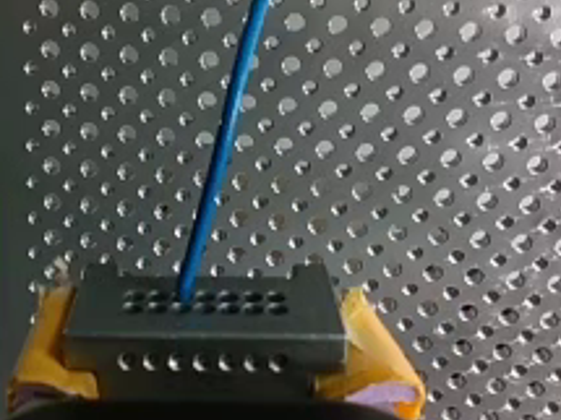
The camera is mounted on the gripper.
- How far from pixel [468, 356] is pixel [439, 272]? Report lengths in cm. Reply in plain English.
- A straight line from pixel [439, 272] to pixel [468, 356] would be 4.9 cm long.
- In this picture, how far from the camera is pixel [525, 35]? Report lengths in cm. Reply in plain English.
- The camera sees pixel [525, 35] at a depth of 37.7 cm.
- What's the camera depth reading for pixel [118, 181]? Report lengths in cm. Reply in plain English.
- In this image, the depth of pixel [118, 181] is roughly 40.1 cm.
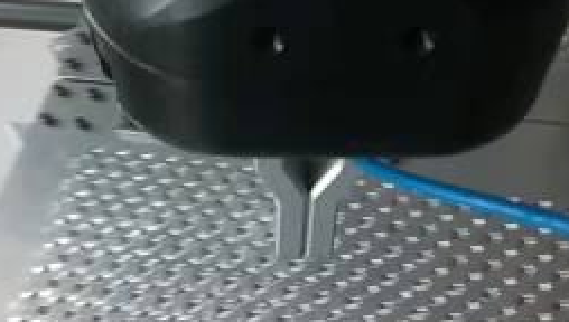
- How far from pixel [140, 166] is pixel [72, 34]? Report lengths in cm. Reply in plain English.
- A straight line from pixel [72, 34] to pixel [140, 166] would be 17.0 cm long.
- In this picture, how far from the camera is pixel [554, 81]? Report lengths in cm. Reply in plain English.
- The camera sees pixel [554, 81] at a depth of 51.0 cm.
- What's the camera depth reading for pixel [140, 166]? Report lengths in cm. Reply in plain English.
- In this image, the depth of pixel [140, 166] is roughly 50.2 cm.
